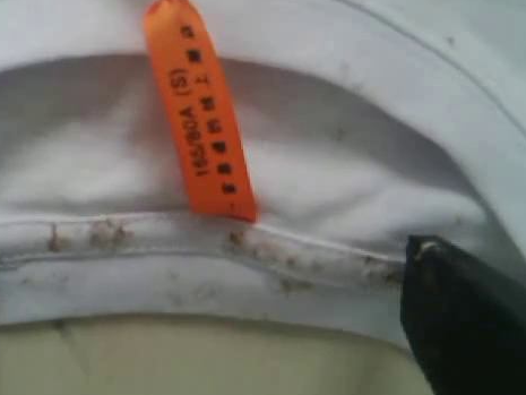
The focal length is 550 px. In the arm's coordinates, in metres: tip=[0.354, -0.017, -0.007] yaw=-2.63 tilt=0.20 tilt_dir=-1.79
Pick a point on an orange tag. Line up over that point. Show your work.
Orange tag: pixel (187, 68)
Spot straight below the gripper: (188, 263)
Offset right in the picture ≈ -0.002 m
Offset up in the picture ≈ 0.046 m
Picture right, in the arm's axes = (cos(yaw), sin(yaw)) = (cos(-2.63), sin(-2.63)) = (-0.872, -0.490)
Picture up, in the arm's axes = (-sin(yaw), cos(yaw)) = (0.490, -0.872)
Move = offset right × picture right + offset up × picture up = -0.002 × (-0.872, -0.490) + 0.046 × (0.490, -0.872) = (0.024, -0.039) m
New position = tip + move = (0.354, -0.017) + (0.024, -0.039) = (0.378, -0.056) m
Length of the move = √(0.024² + (-0.039)²) = 0.046 m
Lined up to begin with (within 0.02 m)? 0.046 ≥ 0.02, so no
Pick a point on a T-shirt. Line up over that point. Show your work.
T-shirt: pixel (376, 16)
Spot straight below the gripper: (188, 263)
Offset right in the picture ≈ 0.042 m
Offset up in the picture ≈ 0.055 m
Picture right, in the arm's axes = (cos(yaw), sin(yaw)) = (cos(-2.63), sin(-2.63)) = (-0.872, -0.490)
Picture up, in the arm's axes = (-sin(yaw), cos(yaw)) = (0.490, -0.872)
Move = offset right × picture right + offset up × picture up = 0.042 × (-0.872, -0.490) + 0.055 × (0.490, -0.872) = (-0.010, -0.069) m
New position = tip + move = (0.354, -0.017) + (-0.010, -0.069) = (0.344, -0.086) m
Length of the move = √((-0.010)² + (-0.069)²) = 0.070 m
Lined up to begin with (within 0.02 m)? 0.070 ≥ 0.02, so no
